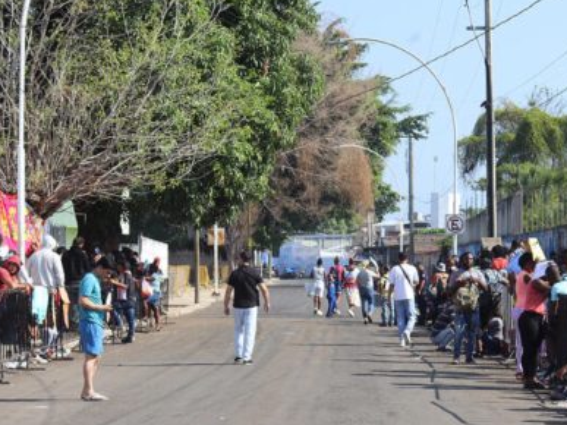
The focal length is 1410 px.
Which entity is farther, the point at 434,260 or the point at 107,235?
the point at 434,260

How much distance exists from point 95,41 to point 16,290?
9492 millimetres

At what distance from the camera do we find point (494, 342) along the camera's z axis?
2403 centimetres

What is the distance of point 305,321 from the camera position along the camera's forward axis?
38.3m

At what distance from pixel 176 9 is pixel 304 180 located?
3167 cm

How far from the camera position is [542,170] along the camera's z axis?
66542 mm

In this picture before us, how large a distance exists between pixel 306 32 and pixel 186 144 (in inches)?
777

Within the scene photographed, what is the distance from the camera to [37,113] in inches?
1098

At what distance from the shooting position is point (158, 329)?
1365 inches

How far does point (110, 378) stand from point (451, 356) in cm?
769

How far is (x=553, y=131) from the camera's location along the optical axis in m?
66.2

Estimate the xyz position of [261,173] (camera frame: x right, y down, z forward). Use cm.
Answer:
(-53, -95, 3445)

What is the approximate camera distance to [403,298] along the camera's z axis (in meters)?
28.8

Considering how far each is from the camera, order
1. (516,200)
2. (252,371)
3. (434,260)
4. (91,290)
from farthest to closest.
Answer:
1. (434,260)
2. (516,200)
3. (252,371)
4. (91,290)

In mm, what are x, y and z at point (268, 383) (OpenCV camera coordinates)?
(-191, 2228, 18432)

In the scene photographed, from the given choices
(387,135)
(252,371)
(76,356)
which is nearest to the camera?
(252,371)

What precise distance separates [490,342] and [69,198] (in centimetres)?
1055

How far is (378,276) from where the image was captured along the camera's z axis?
148 ft

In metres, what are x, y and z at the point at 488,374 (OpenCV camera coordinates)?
(3.05, 2.40, 20.88)

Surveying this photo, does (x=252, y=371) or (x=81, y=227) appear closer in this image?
(x=252, y=371)

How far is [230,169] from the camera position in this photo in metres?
32.1

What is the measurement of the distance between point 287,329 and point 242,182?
12.0 feet

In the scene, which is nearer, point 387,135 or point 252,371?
point 252,371
